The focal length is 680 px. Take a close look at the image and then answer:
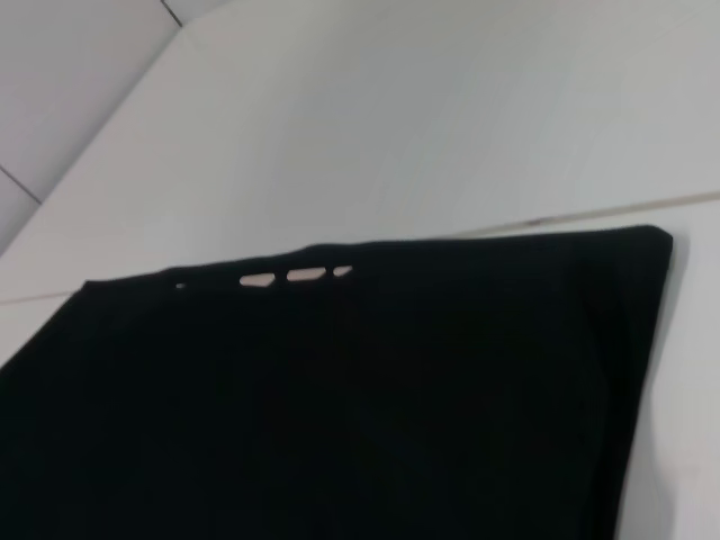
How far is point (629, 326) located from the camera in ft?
1.027

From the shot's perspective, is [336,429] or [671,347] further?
[336,429]

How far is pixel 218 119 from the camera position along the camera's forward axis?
2.549ft

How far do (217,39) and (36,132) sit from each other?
0.282 meters

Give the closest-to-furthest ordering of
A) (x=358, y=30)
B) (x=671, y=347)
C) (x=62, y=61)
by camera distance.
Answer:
1. (x=671, y=347)
2. (x=358, y=30)
3. (x=62, y=61)

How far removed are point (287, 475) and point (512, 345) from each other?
13.6cm

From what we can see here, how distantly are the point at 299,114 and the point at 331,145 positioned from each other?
0.322ft

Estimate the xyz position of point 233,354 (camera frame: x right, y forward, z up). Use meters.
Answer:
(-0.089, 0.457, -0.056)

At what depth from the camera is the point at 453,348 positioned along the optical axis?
0.356 m

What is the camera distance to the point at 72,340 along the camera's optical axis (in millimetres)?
586

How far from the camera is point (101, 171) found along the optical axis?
87.0 cm

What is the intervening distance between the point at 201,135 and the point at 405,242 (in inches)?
16.26

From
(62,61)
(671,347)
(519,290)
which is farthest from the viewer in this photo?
(62,61)

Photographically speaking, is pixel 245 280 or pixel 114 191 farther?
pixel 114 191

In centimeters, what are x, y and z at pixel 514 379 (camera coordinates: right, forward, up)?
(7.0, 32.4, -5.1)

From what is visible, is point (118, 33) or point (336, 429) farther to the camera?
point (118, 33)

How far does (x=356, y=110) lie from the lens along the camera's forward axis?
61.4 centimetres

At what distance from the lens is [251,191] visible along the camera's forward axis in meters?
0.611

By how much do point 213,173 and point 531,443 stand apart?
18.87 inches

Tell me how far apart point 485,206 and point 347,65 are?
1.075ft

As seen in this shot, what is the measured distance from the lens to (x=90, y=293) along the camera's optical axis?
636 mm

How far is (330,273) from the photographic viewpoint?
1.517ft

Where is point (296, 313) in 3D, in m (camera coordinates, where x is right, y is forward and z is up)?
(-0.047, 0.451, -0.027)
